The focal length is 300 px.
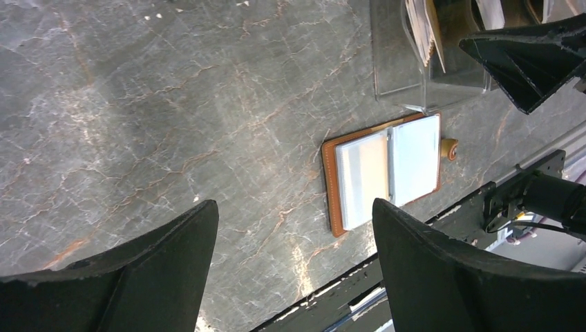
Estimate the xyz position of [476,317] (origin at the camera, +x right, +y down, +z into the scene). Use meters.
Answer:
(0.038, 0.032, 0.062)

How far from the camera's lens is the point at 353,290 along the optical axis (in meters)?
0.361

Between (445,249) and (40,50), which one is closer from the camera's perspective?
(445,249)

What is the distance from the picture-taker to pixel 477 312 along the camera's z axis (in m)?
0.062

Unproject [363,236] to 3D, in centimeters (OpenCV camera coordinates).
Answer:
(7.5, 7.9, 34.1)

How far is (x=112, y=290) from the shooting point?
6.3 cm

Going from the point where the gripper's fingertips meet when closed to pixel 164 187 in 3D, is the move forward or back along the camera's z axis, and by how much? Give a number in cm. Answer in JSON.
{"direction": "forward", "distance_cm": 7.5}

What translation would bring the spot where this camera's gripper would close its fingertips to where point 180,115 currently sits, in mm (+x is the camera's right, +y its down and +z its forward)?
(-83, -56, 66)

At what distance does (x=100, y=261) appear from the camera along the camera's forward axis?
7.5 cm

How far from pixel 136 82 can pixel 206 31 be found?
59mm

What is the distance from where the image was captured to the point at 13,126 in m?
0.175

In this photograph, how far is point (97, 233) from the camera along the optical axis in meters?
0.212

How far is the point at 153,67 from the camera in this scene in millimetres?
199

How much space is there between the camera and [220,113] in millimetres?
228

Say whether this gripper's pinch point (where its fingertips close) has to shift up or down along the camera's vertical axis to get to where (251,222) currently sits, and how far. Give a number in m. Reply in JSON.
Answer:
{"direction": "down", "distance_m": 0.031}

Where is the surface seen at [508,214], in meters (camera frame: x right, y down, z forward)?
(0.326, 0.074, 0.458)

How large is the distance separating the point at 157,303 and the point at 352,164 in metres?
0.228

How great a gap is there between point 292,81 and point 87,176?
16.5 cm

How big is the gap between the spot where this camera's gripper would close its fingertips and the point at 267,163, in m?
0.114

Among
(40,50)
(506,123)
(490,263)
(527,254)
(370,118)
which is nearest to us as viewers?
(490,263)

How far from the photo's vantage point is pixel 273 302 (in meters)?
0.308

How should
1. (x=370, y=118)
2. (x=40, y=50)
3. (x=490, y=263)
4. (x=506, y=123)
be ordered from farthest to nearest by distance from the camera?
(x=506, y=123)
(x=370, y=118)
(x=40, y=50)
(x=490, y=263)

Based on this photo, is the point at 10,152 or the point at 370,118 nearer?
the point at 10,152

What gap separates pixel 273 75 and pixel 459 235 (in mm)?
363

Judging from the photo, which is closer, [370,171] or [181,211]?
[181,211]

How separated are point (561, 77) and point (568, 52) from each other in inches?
0.85

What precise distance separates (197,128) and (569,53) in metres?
0.246
